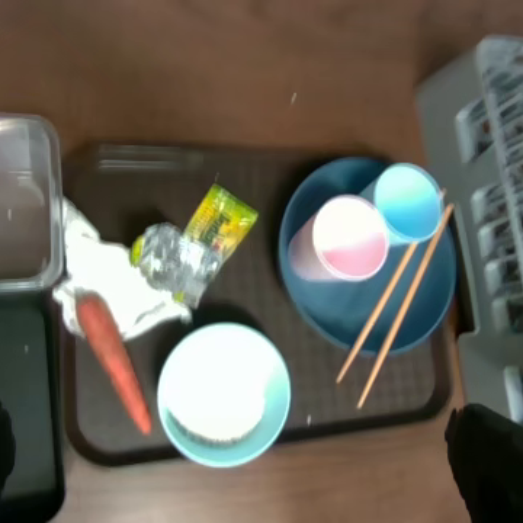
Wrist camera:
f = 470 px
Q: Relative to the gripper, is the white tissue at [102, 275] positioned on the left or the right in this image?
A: Left
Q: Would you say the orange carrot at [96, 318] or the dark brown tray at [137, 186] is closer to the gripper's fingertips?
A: The orange carrot
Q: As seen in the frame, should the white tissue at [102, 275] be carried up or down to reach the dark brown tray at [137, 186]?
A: Up
